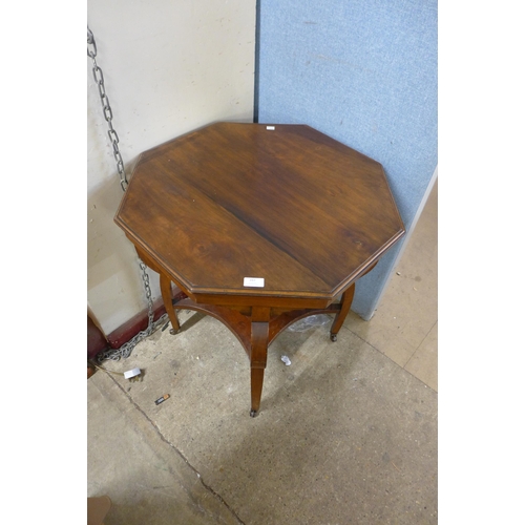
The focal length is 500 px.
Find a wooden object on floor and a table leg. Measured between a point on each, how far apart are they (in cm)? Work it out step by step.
Wooden object on floor: pixel (258, 226), depth ≈ 170.2 cm
Table leg: pixel (258, 354), depth ≈ 182.0 cm
Offset across the image ≈ 45.5 cm
Depth offset = 182.0 − 170.2 = 11.8 cm
Total distance = √(offset across the image² + depth offset²) = √(45.5² + 11.8²) = 47.0 cm
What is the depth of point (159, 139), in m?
1.954
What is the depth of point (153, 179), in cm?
182.2
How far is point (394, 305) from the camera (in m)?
2.618
